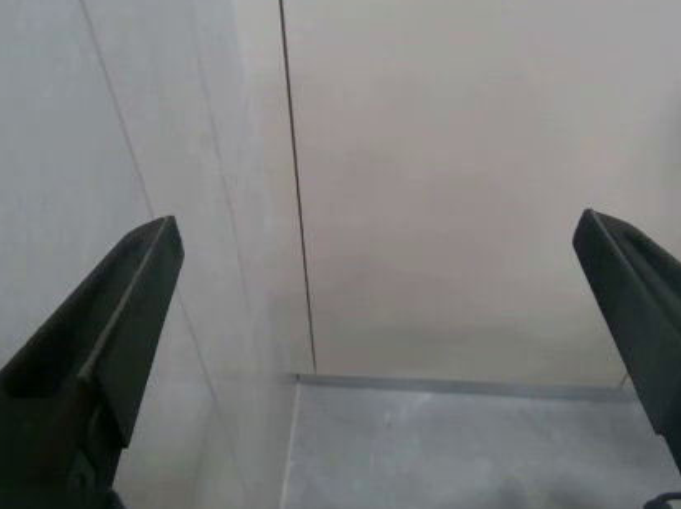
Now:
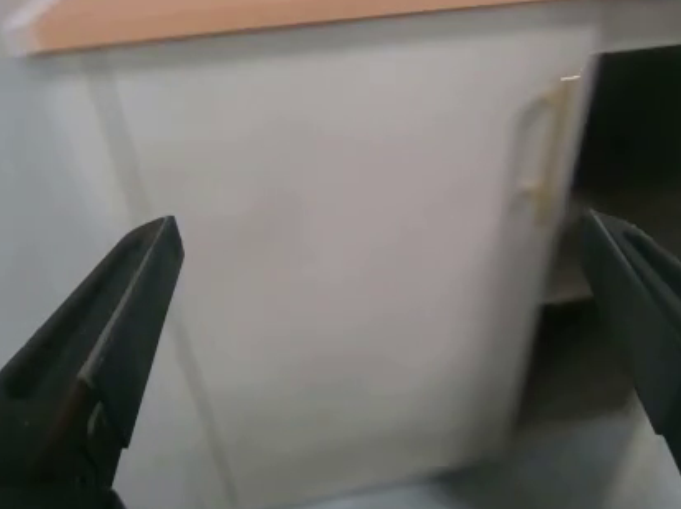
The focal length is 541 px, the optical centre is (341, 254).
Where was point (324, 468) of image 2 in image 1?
[419, 340]
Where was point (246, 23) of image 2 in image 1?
out of view
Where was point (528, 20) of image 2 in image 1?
out of view
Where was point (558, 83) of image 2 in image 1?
out of view
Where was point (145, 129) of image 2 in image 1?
out of view
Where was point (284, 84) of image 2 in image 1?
out of view
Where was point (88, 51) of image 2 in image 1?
out of view
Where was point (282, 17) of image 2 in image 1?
out of view
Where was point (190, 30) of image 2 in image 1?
out of view
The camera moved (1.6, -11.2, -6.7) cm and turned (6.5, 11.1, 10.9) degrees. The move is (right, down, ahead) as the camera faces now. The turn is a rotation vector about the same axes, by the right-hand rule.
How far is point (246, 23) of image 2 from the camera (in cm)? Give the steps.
Match in image 1: out of view, so can't triangulate
Depth by eye: about 33.4 cm
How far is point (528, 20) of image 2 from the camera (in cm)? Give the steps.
Match in image 1: out of view, so can't triangulate
Depth by eye: about 38.4 cm
